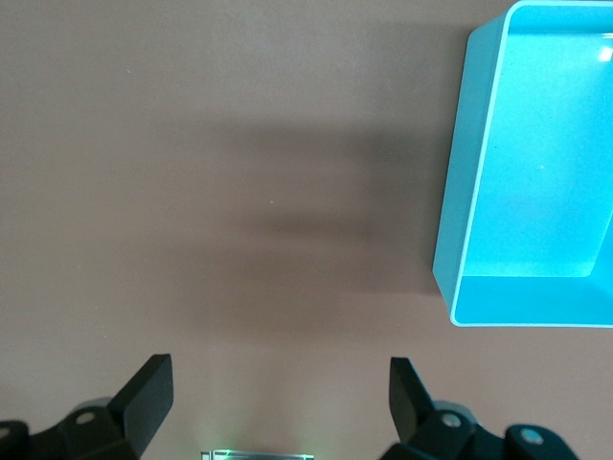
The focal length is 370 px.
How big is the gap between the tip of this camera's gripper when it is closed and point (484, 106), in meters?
0.308

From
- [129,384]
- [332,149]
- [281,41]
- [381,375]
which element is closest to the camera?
[129,384]

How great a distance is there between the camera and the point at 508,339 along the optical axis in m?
0.545

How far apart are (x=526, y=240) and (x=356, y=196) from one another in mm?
232

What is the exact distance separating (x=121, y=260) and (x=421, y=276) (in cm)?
40.8

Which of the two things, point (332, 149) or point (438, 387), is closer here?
point (332, 149)

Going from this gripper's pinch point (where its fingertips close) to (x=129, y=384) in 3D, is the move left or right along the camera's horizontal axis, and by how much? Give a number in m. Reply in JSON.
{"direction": "left", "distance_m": 0.050}

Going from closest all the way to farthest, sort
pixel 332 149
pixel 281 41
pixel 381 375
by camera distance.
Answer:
1. pixel 281 41
2. pixel 332 149
3. pixel 381 375

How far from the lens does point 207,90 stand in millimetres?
418

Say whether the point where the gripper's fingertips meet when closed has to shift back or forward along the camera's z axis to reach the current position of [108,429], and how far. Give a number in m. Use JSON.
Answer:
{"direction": "back", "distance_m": 0.061}

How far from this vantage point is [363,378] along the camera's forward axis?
57.2 cm

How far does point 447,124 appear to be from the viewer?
16.97 inches

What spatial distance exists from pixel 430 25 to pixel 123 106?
354 mm

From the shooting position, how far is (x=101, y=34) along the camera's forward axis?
39.6cm

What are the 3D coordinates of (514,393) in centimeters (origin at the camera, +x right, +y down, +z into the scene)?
(32.7, 25.7, 58.3)

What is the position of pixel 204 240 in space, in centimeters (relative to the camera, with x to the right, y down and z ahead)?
(-13.7, 1.1, 48.6)

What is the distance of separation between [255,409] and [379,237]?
352mm

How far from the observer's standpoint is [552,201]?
46.3 centimetres

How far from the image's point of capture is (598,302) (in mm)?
448

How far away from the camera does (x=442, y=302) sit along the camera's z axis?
0.520 m

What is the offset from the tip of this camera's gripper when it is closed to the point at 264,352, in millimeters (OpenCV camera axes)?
(-55, 121, 390)

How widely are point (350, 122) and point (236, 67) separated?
0.141 m

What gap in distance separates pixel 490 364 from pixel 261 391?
0.358 m

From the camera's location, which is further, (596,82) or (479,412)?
(479,412)

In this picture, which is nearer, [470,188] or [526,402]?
[470,188]

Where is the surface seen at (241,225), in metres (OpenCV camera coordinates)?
(-0.086, -0.007, 0.478)

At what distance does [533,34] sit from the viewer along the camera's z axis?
0.394m
